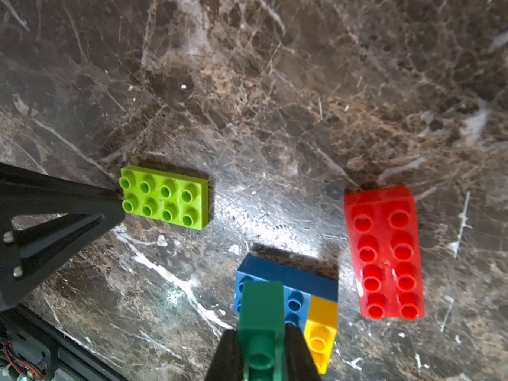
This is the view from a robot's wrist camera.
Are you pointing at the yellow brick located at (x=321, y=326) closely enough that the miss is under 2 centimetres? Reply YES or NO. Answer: NO
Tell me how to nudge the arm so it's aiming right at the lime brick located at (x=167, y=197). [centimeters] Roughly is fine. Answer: left 6; up 1
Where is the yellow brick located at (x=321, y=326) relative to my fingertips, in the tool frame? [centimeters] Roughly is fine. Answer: right 3; down 3; forward 3
